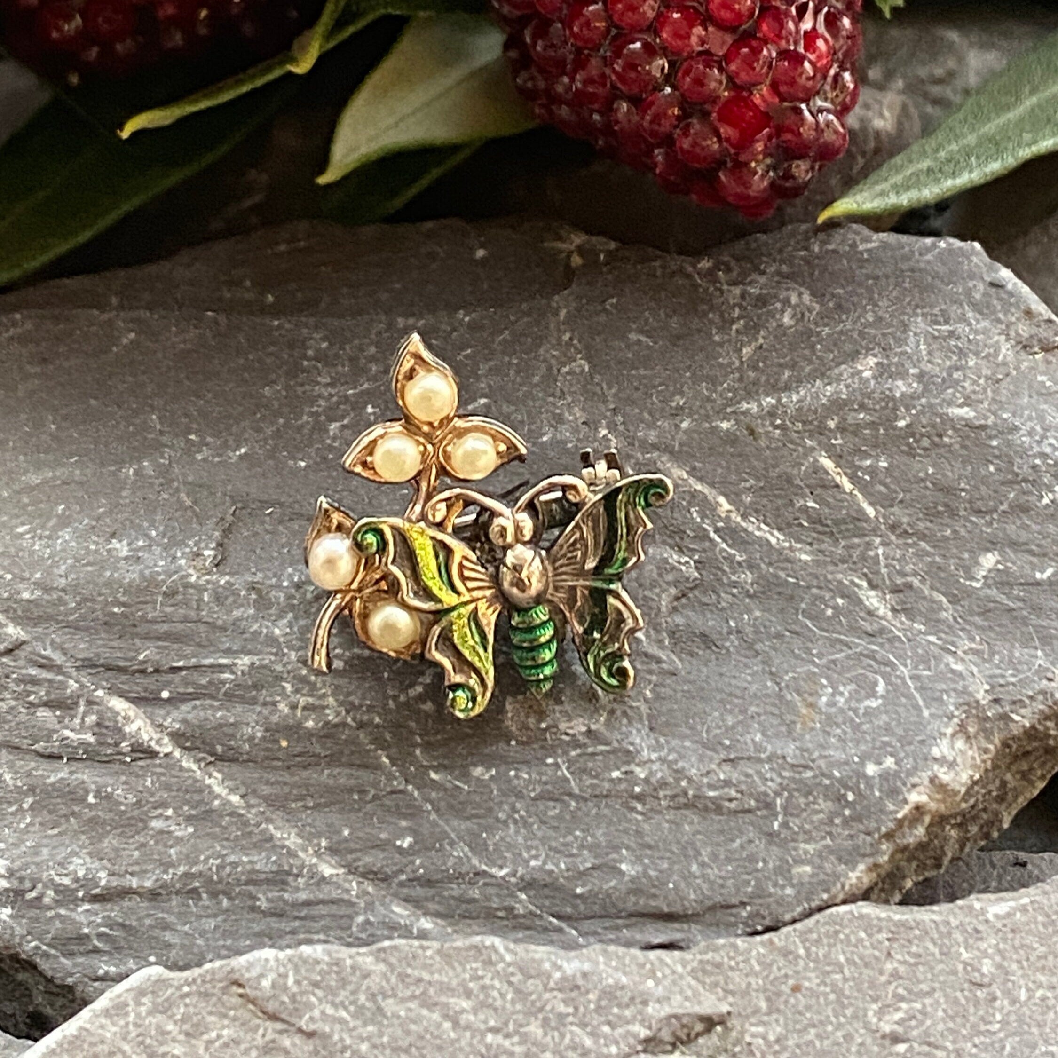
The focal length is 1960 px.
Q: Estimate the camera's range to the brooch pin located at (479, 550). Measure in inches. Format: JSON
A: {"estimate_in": 5.1}
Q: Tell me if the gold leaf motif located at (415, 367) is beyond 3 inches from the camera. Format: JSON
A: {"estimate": true}
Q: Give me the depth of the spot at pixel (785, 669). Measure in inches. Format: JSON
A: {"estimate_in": 5.0}
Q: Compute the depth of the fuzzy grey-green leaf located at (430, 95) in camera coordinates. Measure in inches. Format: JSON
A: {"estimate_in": 5.3}
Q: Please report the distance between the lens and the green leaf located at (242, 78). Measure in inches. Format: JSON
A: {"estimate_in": 5.1}
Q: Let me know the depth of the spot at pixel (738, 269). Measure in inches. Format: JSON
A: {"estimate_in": 5.5}
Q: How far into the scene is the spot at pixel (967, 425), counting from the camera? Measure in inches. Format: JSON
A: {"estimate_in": 5.3}
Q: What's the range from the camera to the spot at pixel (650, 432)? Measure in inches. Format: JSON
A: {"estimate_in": 5.3}
